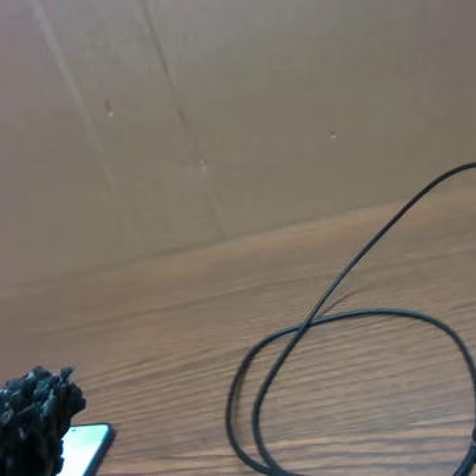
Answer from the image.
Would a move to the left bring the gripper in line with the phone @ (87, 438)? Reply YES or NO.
YES.
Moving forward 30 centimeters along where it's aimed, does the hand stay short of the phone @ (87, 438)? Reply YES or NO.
NO.
